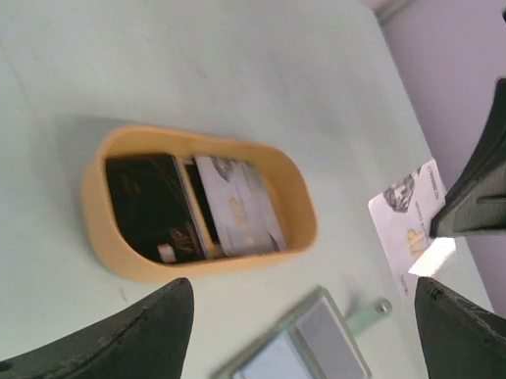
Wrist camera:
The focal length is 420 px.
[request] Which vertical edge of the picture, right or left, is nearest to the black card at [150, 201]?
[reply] left
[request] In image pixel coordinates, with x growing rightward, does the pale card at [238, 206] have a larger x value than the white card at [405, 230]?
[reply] no
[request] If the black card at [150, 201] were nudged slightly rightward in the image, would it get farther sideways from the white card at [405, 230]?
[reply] no
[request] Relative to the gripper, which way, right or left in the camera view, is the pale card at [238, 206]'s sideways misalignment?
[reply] left
